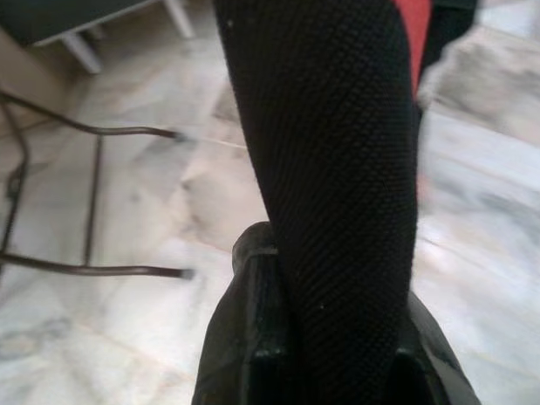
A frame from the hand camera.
> What depth does the camera see the spot at column 213, row 108 at, in centimeters?
109.0
> What depth does the camera see the spot at column 48, row 388 at, in centimeters?
79.7
> What depth does the camera see the spot at column 476, row 66 at, in centimeters?
94.2
